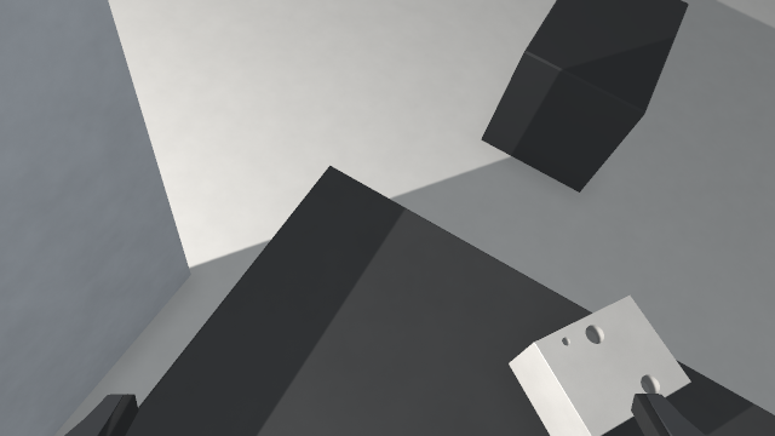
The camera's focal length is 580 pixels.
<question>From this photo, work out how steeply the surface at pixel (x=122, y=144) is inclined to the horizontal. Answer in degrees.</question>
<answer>90 deg</answer>
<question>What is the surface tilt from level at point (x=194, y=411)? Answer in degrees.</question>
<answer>0 deg</answer>
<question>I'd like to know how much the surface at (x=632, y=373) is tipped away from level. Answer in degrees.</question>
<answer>0 deg</answer>
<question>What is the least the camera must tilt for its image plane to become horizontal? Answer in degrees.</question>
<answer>32 deg</answer>
